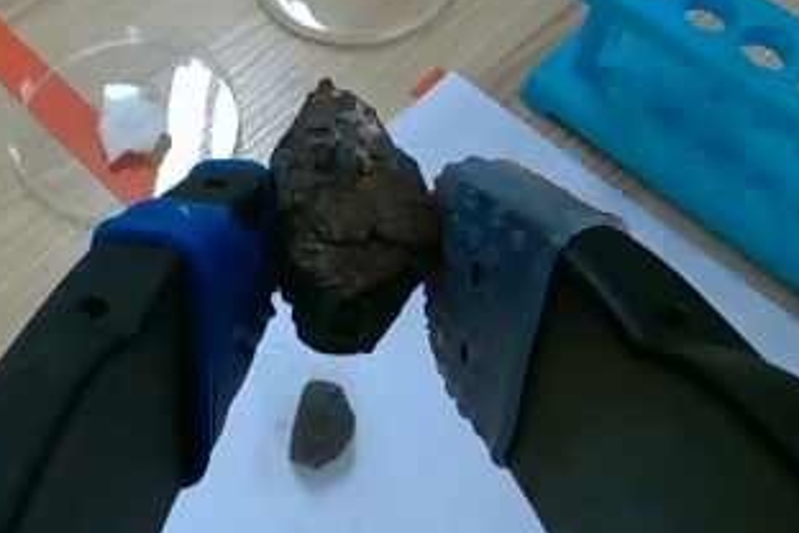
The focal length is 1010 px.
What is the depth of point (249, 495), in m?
0.322
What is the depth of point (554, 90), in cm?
38.5
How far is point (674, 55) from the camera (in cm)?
32.7
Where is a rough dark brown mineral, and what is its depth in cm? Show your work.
Location: (359, 221)
Edge pixels: (277, 219), (436, 212)
Size in the image = √((436 − 277)² + (219 − 212)²) = 159 px
Physical size ≈ 2.3 cm
Distance = focal length × physical size / size in the image = 1010 × 2.3 / 159 = 14.6 cm
